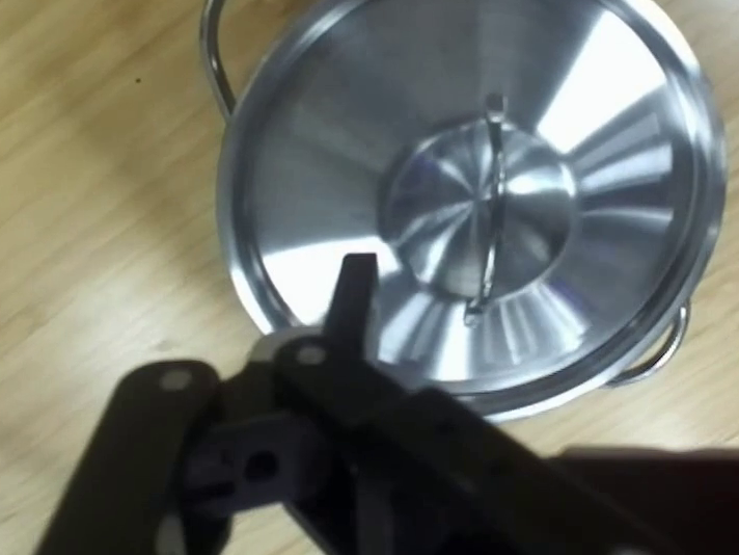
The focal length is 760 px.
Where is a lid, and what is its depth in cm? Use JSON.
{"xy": [474, 134], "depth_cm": 17.5}
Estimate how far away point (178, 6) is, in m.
0.21
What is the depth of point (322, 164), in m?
0.18
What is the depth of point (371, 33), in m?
0.17
